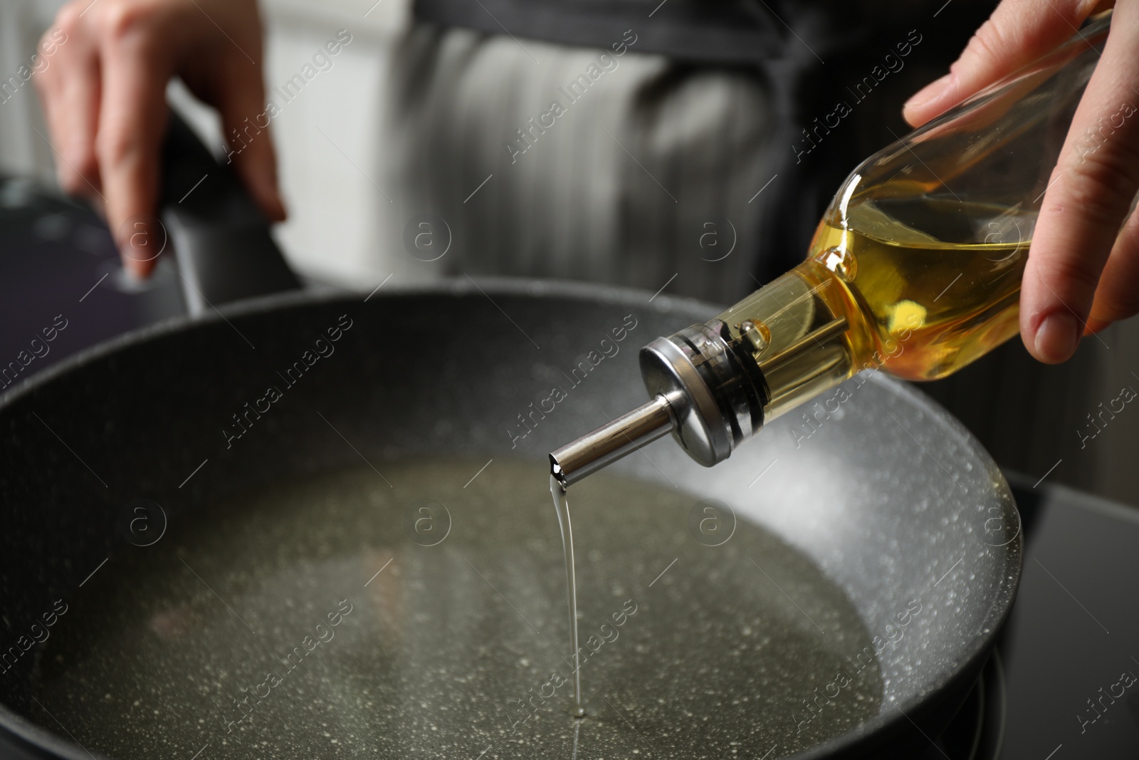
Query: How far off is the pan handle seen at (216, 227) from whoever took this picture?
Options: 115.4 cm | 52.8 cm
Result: 52.8 cm
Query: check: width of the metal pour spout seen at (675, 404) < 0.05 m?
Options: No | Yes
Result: Yes
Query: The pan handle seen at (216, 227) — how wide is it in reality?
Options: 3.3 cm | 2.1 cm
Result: 3.3 cm
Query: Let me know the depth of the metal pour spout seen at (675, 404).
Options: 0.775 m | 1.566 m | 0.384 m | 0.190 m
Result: 0.384 m
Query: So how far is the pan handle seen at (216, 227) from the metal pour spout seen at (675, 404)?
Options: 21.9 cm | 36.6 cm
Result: 21.9 cm
